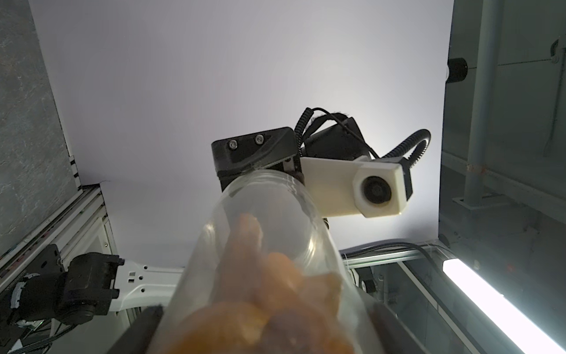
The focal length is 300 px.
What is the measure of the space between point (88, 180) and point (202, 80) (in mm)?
363

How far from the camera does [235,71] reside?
66.0 cm

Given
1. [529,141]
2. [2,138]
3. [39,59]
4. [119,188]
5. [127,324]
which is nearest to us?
[2,138]

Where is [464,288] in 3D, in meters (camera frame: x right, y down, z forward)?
(0.411, 0.236, 0.741)

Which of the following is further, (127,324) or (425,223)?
(425,223)

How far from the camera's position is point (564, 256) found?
8.026 feet

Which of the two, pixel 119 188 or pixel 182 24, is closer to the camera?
pixel 182 24

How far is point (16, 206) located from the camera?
1.418ft

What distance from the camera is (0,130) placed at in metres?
0.406

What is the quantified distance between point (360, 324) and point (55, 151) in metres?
0.652

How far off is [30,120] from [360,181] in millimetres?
566

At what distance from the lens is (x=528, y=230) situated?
8.602 ft

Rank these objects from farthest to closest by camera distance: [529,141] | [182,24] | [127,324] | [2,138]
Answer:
[529,141] > [127,324] > [182,24] > [2,138]

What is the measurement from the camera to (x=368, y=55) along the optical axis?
704 mm

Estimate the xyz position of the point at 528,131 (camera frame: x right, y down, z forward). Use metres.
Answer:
(1.847, -0.333, 2.404)

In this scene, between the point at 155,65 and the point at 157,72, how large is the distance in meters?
0.015

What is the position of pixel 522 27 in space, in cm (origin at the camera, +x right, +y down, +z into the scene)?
(167.6, -100.0, 217.7)

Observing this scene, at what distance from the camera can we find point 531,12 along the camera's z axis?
7.068 ft

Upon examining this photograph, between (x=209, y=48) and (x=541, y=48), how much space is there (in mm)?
2662

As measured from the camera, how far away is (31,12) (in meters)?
0.488

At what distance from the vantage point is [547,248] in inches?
100.50

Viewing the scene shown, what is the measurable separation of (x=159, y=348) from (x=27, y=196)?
55.3 cm

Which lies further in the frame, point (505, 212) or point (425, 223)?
point (505, 212)
